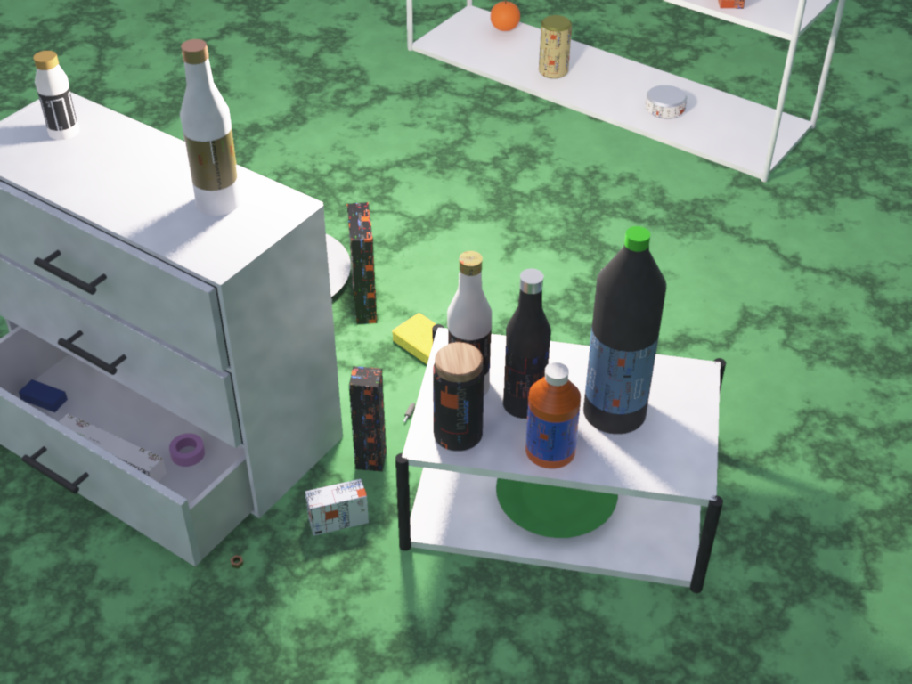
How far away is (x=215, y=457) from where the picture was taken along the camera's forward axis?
6.161 ft

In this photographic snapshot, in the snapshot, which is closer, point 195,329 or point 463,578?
point 195,329

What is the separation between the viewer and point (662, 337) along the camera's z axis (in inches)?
82.53

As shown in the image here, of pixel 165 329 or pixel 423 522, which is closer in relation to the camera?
pixel 165 329

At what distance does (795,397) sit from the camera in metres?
1.991

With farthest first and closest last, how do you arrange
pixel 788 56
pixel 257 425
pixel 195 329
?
pixel 788 56 → pixel 257 425 → pixel 195 329

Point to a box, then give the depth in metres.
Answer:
[337, 507], 1.754 metres

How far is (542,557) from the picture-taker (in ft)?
5.702

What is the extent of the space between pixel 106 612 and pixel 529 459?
618 mm

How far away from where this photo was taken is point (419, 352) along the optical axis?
203.2 centimetres

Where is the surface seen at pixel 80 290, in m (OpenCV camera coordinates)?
(-0.518, -0.071, 1.694)

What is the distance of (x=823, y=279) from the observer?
221.1 centimetres

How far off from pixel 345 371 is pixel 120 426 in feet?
1.207

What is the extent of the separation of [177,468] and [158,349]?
10.70 inches

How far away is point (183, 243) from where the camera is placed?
155.7cm

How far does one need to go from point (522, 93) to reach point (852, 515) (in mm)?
1249

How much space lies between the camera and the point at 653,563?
173.1cm

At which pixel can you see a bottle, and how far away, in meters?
(525, 345), 1.598 meters

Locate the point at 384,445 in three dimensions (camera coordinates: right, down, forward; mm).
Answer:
(-109, 158, 1865)
